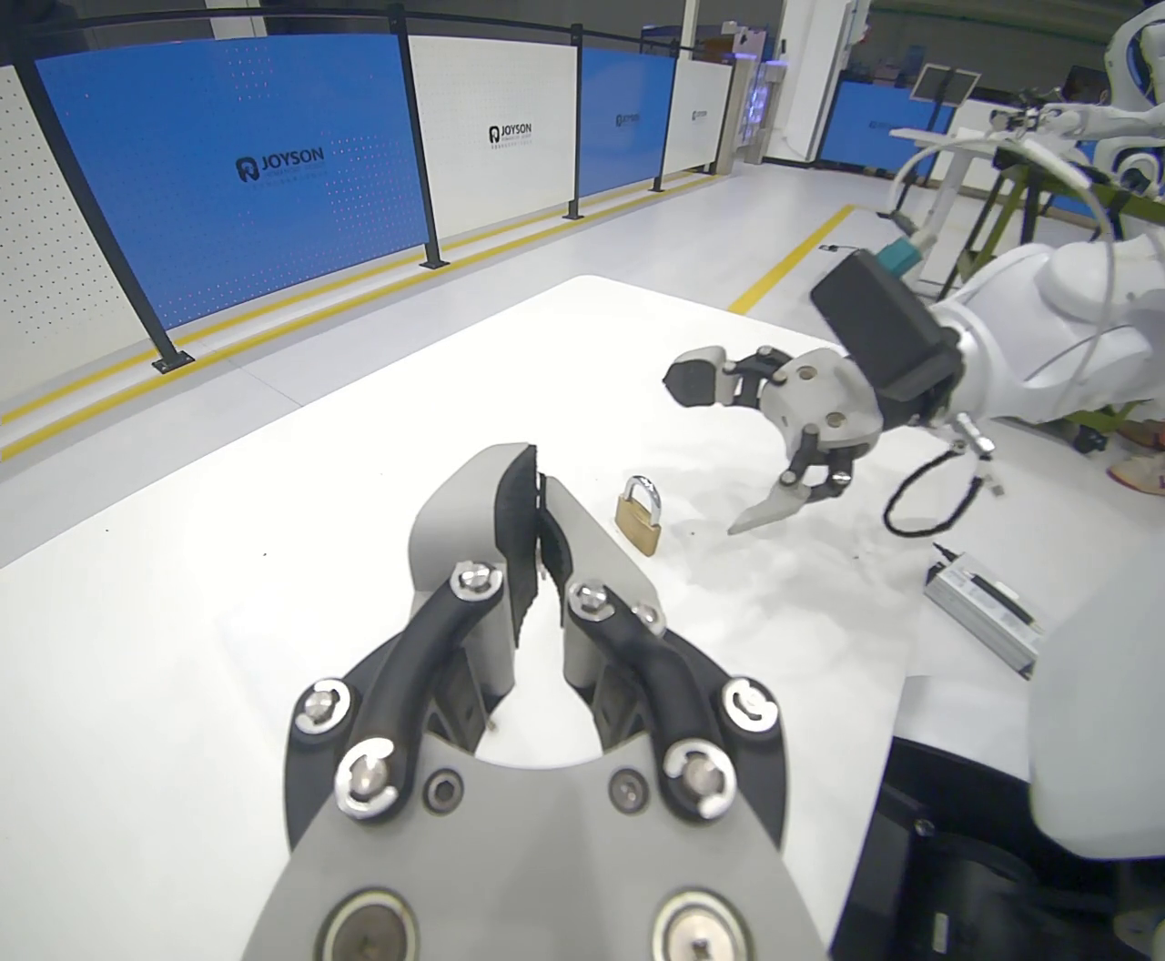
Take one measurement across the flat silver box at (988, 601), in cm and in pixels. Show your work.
Real size ≈ 12.7 cm
Edge pixels: (965, 629), (1003, 584)
Size in the image = sqrt((1003 - 965)^2 + (629 - 584)^2) = 59 px
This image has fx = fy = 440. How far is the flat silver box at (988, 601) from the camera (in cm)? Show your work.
Depth = focal length * real size / size in the image = 440 * 12.7 / 59 = 94.7 cm
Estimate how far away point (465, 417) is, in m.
0.48
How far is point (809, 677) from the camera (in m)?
0.28
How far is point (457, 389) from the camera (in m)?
0.52
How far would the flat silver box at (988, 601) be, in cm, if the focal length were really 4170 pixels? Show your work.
Depth = focal length * real size / size in the image = 4170 * 12.7 / 59 = 897.6 cm
